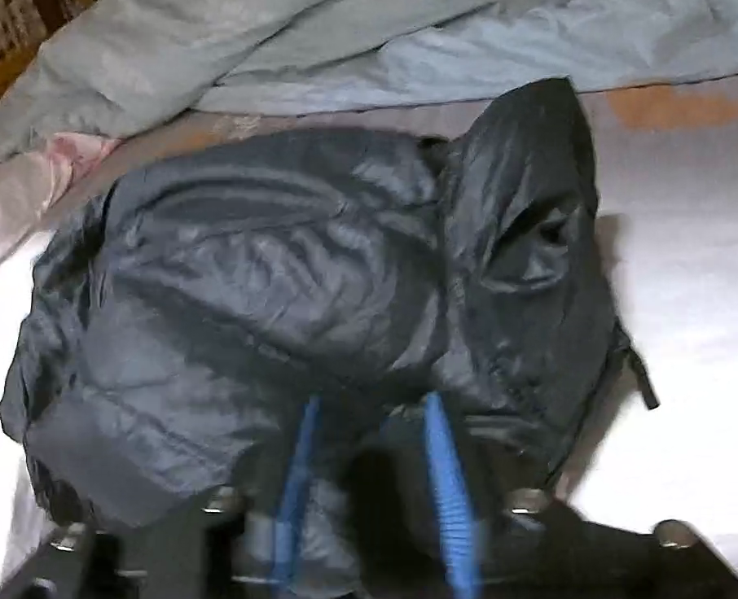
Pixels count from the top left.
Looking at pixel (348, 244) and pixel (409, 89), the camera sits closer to pixel (348, 244).
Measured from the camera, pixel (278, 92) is 22.7 inches away.
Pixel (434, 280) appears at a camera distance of 6.8 inches.
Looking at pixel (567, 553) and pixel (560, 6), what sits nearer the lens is pixel (567, 553).
